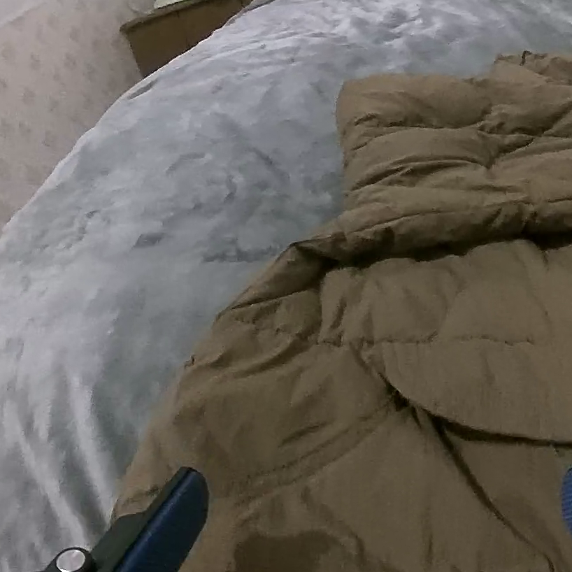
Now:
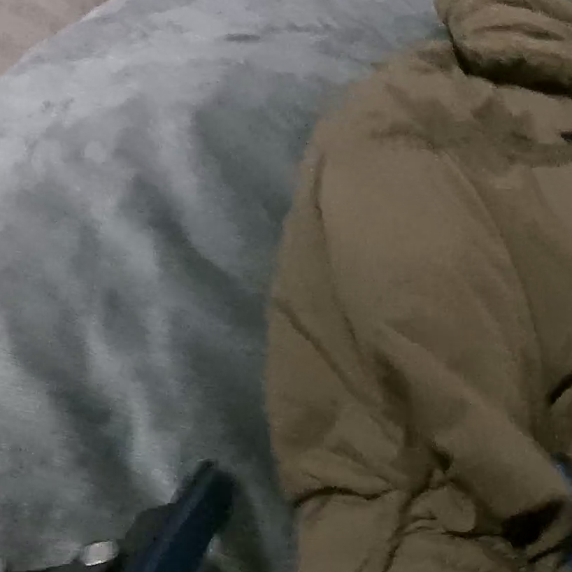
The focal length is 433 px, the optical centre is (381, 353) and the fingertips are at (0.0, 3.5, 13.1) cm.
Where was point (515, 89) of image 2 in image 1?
[386, 268]
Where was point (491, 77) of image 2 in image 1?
[357, 262]
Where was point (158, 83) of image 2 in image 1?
[72, 335]
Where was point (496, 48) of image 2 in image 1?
[361, 221]
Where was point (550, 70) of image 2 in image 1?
[425, 233]
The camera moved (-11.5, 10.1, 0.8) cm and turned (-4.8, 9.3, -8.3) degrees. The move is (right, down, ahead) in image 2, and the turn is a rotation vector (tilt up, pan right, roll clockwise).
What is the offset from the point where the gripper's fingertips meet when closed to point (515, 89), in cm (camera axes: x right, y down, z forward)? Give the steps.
Same point in image 1: (386, 268)
Lens distortion: too large to triangulate
Estimated depth ≈ 22.5 cm
Right of the camera ≈ 8.4 cm
Down from the camera ≈ -16.5 cm
From the fingertips = (right, down, depth) − fingertips = (8.4, -16.5, 22.5) − (0.0, 3.5, 13.1) = (8.4, -20.0, 9.4) cm
Between the fingers? no
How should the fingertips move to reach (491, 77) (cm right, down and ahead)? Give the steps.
Same point in image 1: (357, 262)
Lens distortion: too large to triangulate
Estimated depth ≈ 23.1 cm
Right of the camera ≈ 7.1 cm
Down from the camera ≈ -17.8 cm
From the fingertips = (right, down, depth) − fingertips = (7.1, -17.8, 23.1) − (0.0, 3.5, 13.1) = (7.1, -21.3, 10.0) cm
Between the fingers? no
